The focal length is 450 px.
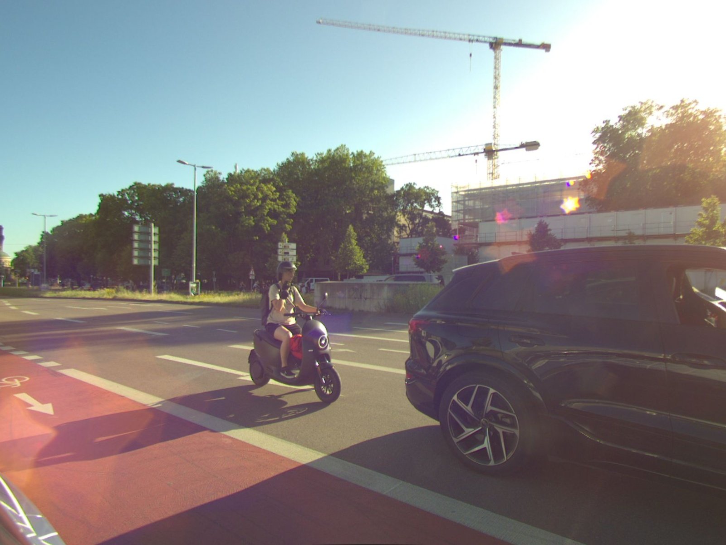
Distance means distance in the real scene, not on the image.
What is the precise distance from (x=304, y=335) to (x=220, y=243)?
5698 centimetres

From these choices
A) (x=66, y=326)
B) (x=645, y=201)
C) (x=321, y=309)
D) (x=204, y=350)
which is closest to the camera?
(x=321, y=309)

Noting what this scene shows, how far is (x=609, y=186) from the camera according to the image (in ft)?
182

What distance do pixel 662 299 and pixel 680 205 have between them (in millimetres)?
47727

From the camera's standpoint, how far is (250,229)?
62.8 m

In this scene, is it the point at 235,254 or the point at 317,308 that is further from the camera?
the point at 235,254

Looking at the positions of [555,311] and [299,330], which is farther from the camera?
[299,330]

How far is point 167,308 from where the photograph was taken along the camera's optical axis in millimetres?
23936

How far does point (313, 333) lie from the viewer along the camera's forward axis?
213 inches

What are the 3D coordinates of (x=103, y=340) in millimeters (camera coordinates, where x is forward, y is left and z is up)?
(11375, 6452, -1651)

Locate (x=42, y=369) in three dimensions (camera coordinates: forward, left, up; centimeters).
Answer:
(775, 542, -159)

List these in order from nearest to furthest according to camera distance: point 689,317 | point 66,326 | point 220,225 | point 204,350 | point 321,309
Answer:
point 689,317, point 321,309, point 204,350, point 66,326, point 220,225

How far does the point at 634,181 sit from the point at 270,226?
4536cm

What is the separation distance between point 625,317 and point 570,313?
0.33m

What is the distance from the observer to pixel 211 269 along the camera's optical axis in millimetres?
67393

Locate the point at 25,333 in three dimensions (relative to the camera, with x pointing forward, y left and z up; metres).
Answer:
(13.30, 9.81, -1.71)

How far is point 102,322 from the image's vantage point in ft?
54.3

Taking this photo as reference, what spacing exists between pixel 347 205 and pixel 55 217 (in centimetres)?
4313

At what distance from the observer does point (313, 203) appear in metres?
78.3

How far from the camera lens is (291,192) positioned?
68.7 meters

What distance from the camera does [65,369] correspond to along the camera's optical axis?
25.5ft

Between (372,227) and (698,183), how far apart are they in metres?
46.7

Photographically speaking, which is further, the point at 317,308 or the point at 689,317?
the point at 317,308
